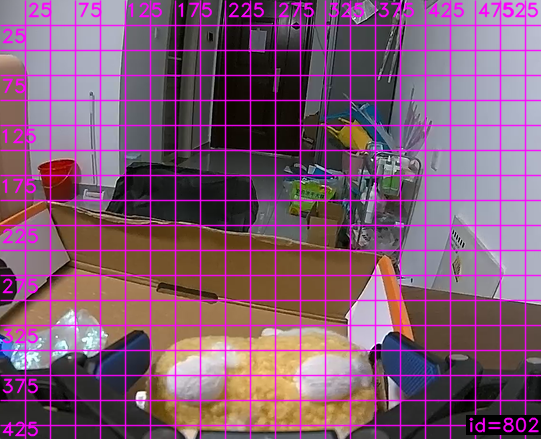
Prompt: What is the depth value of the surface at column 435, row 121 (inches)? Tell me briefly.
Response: About 60.8 in.

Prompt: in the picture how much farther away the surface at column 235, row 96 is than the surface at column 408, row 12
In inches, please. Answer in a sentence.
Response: It's 90.0 in farther away.

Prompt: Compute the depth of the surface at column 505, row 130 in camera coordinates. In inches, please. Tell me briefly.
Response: Roughly 34.2 in from the viewpoint.

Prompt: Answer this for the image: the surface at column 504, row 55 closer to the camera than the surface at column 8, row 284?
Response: no

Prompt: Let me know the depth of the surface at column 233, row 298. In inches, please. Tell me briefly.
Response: Depth: 12.1 in.

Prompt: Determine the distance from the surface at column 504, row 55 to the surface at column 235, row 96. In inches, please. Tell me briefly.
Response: Straight line: 154.4 in.

